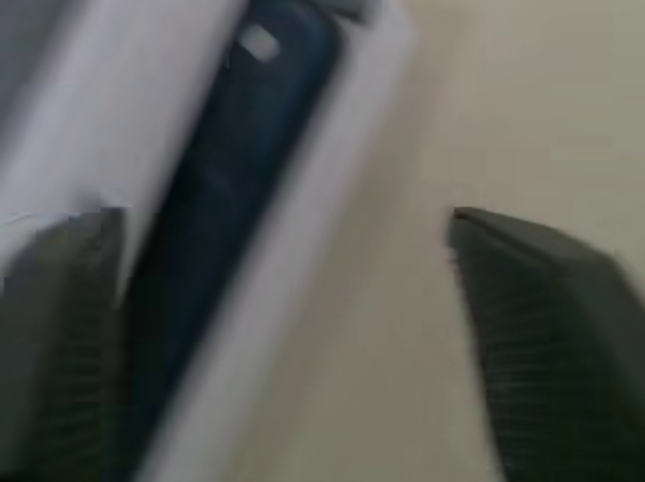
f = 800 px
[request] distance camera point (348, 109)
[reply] ~12.8 centimetres
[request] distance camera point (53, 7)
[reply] ~12.1 centimetres
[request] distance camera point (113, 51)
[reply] ~11.4 centimetres
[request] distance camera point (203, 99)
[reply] ~12.7 centimetres
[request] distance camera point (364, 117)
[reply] ~13.2 centimetres
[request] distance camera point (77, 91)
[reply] ~11.1 centimetres
